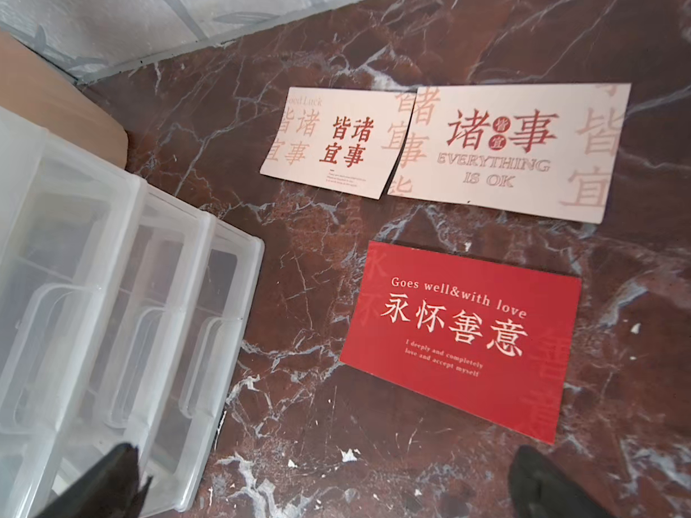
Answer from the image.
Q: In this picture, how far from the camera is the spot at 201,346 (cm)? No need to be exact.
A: 32 cm
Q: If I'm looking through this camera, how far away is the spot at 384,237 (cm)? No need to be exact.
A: 31 cm
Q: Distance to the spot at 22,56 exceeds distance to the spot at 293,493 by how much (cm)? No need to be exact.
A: 11 cm
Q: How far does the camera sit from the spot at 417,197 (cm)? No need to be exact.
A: 30 cm
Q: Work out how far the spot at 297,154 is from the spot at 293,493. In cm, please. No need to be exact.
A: 28 cm
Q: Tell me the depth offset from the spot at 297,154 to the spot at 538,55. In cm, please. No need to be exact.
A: -8 cm
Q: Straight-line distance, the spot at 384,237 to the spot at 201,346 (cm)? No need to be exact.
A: 18 cm
